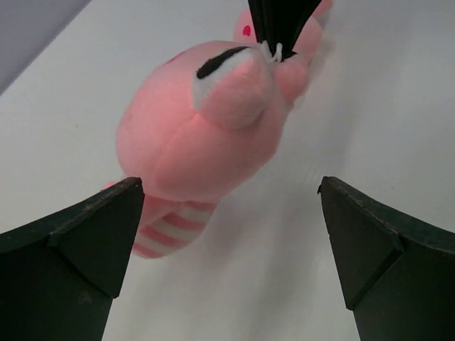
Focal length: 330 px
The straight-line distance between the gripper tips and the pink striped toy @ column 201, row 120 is 3.1 centimetres.
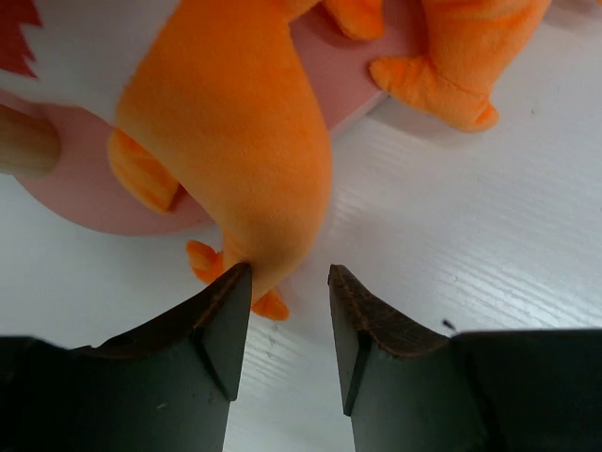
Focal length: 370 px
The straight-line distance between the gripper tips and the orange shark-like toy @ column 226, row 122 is 6.3 centimetres.
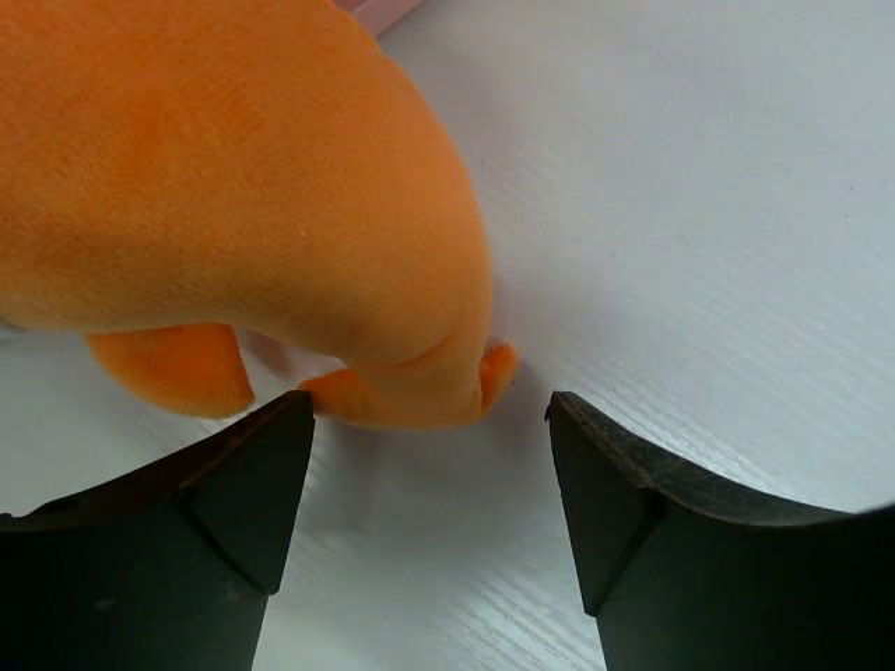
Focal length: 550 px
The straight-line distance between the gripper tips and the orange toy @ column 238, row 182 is 8.0 centimetres.
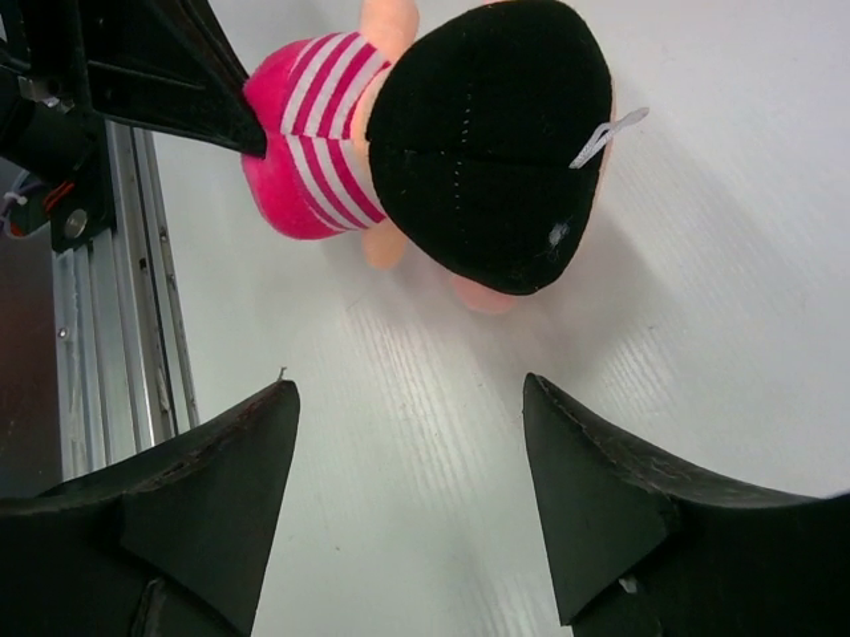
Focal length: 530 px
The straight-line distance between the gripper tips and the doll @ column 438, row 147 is 8.4 centimetres.
